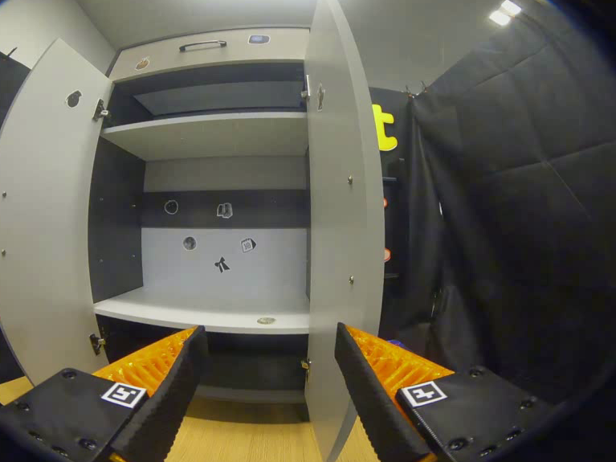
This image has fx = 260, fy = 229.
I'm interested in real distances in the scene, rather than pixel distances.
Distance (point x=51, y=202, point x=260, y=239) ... 20 cm
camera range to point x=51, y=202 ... 10 cm
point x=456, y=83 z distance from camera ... 27 cm
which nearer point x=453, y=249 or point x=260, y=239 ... point x=260, y=239
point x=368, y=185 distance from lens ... 7 cm
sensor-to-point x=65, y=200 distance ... 12 cm
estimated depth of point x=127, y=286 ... 21 cm
